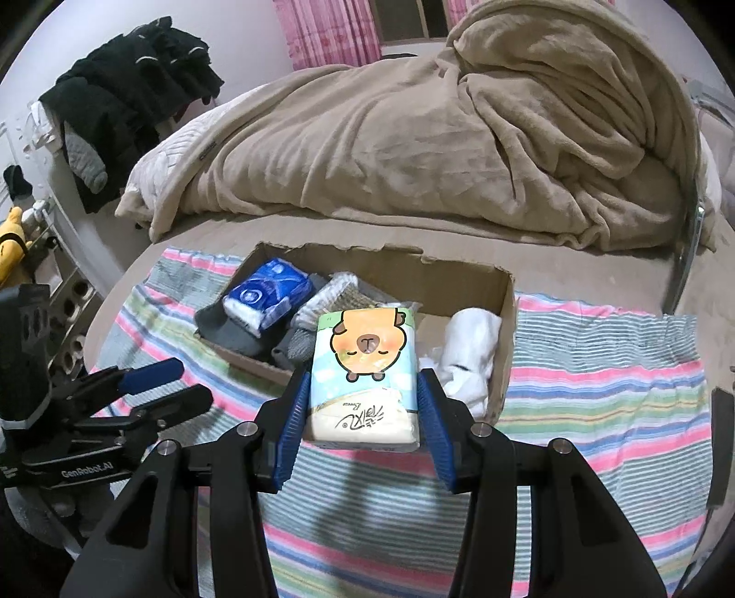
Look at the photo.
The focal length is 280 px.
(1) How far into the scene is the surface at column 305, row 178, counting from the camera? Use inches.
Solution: The camera is 16.4 in from the surface at column 305, row 178.
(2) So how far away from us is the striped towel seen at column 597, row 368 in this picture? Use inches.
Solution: That's 7.5 in.
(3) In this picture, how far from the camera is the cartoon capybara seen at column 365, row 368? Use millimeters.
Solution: Estimated at 112 mm.
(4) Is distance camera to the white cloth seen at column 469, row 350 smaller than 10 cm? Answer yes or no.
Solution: no
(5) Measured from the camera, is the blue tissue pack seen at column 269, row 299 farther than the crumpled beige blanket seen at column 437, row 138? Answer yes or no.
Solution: no
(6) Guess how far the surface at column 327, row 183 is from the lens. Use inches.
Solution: The depth is 16.1 in.
